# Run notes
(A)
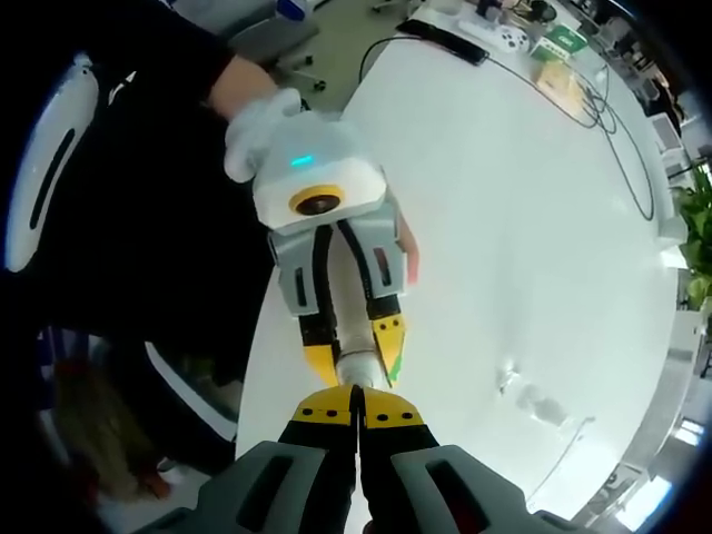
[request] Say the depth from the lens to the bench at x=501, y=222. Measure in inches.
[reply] The camera sees the bench at x=501, y=222 at a depth of 9.2 inches.
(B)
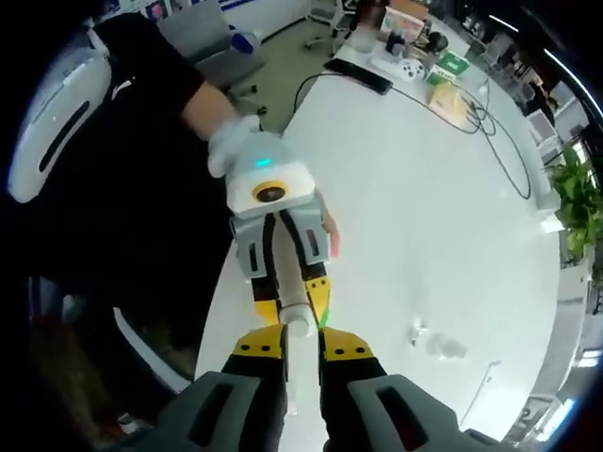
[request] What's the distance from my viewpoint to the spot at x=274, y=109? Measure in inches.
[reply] The camera is separated from the spot at x=274, y=109 by 49.9 inches.
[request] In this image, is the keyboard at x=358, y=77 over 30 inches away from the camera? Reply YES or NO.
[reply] NO.
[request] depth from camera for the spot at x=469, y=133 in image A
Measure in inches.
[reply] The camera depth at the spot at x=469, y=133 in image A is 9.3 inches.
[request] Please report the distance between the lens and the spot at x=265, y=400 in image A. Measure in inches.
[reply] The camera depth at the spot at x=265, y=400 in image A is 8.8 inches.
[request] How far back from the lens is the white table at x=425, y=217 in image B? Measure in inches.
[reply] The estimated depth of the white table at x=425, y=217 in image B from the camera is 11.2 inches.
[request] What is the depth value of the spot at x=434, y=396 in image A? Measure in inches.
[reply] Looking through the camera, the spot at x=434, y=396 in image A is about 9.0 inches away.
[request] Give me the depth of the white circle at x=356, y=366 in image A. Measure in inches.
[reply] Relative to the camera, the white circle at x=356, y=366 in image A sits at a depth of 5.5 inches.
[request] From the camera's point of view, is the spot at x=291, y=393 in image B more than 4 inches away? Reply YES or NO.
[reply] YES.
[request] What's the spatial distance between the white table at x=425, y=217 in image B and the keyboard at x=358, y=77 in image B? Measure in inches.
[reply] The white table at x=425, y=217 in image B and the keyboard at x=358, y=77 in image B are 13.3 inches apart.
